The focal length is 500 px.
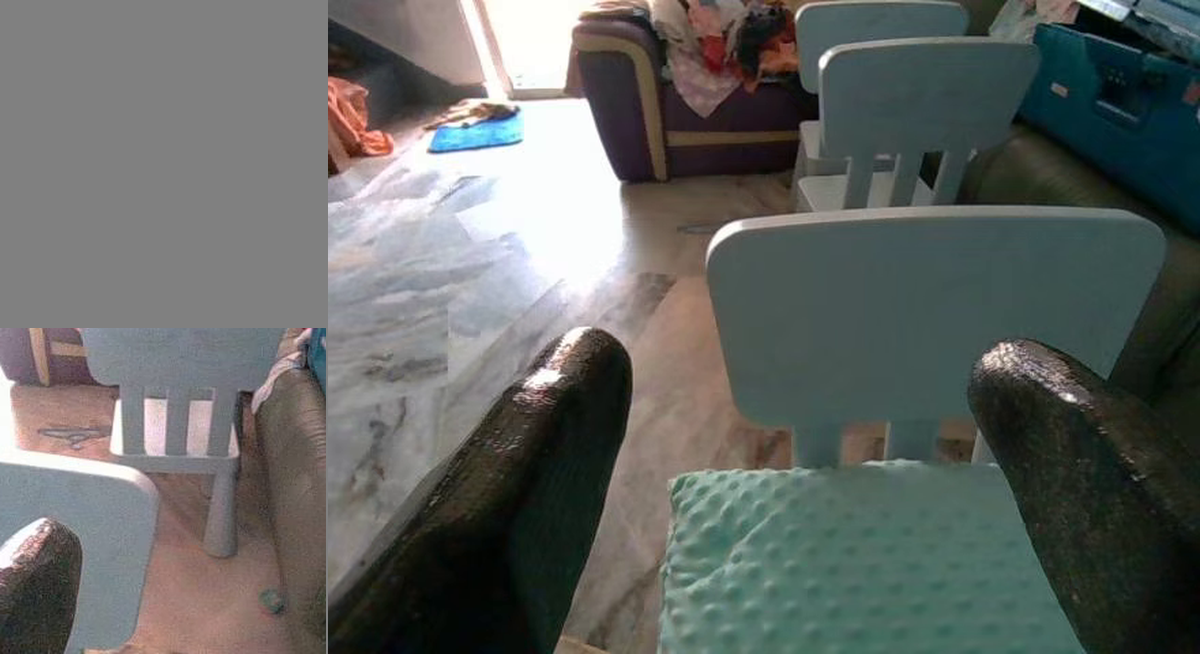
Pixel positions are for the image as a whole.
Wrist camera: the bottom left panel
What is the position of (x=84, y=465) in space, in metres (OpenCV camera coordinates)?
(-0.066, -0.022, 0.437)

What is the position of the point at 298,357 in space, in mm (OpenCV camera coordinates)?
(317, -315, 1169)

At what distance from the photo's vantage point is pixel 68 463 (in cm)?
43.6

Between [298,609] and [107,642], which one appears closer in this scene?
[107,642]

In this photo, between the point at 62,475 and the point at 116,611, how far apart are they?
0.475ft

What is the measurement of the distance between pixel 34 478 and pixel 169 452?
2.273ft

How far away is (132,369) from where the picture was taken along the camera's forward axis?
3.175 ft

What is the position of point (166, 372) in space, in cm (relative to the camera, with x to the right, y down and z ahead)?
(0.8, -22.8, 96.9)

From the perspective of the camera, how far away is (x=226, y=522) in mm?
1234

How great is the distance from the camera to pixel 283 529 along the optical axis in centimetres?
88.9

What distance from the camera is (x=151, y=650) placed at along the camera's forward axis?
3.410 ft

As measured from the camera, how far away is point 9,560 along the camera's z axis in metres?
0.078

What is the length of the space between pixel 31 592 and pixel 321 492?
755mm

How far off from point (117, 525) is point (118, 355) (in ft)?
1.900

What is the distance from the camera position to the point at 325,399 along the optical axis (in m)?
0.988

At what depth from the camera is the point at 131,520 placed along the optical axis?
0.439 meters

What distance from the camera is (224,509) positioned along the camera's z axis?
1.214 metres

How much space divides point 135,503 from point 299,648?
0.584 meters

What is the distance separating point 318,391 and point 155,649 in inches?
24.86
